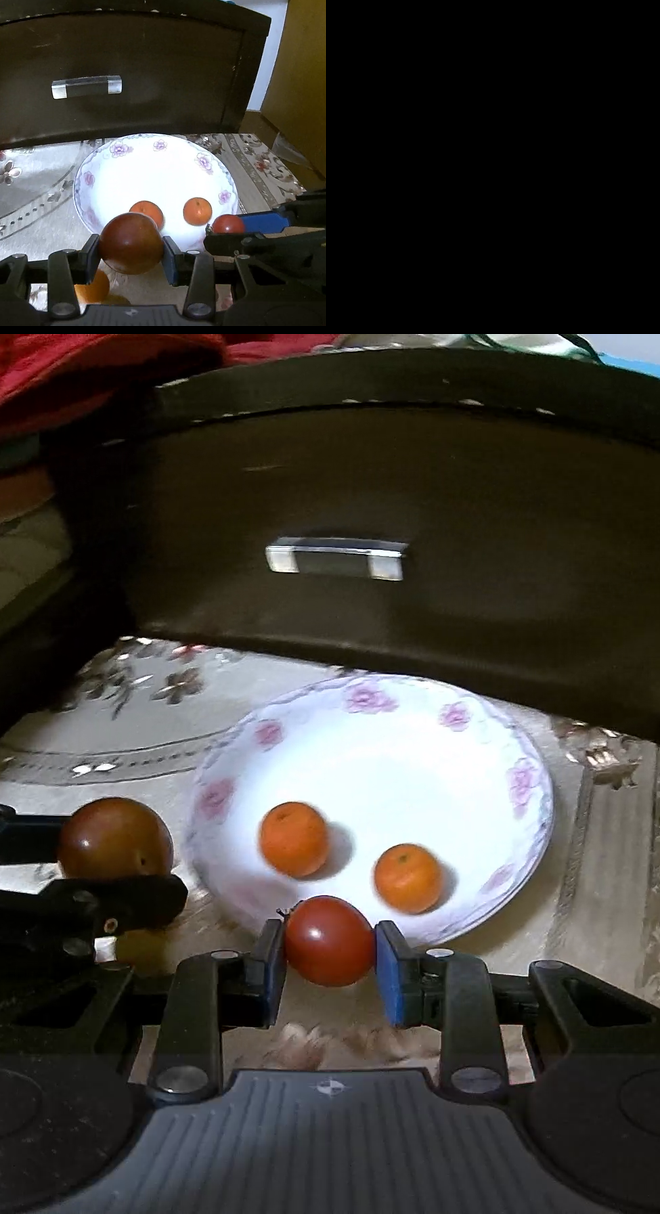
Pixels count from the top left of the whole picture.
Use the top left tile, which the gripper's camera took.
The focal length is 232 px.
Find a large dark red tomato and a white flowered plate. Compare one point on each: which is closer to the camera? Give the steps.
Large dark red tomato: at (130, 243), depth ≈ 12.6 cm
White flowered plate: at (95, 170), depth ≈ 27.3 cm
Depths: 12.6 < 27.3
Answer: large dark red tomato
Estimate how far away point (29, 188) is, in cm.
27.5
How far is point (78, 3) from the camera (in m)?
0.198
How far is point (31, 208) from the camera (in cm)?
25.4
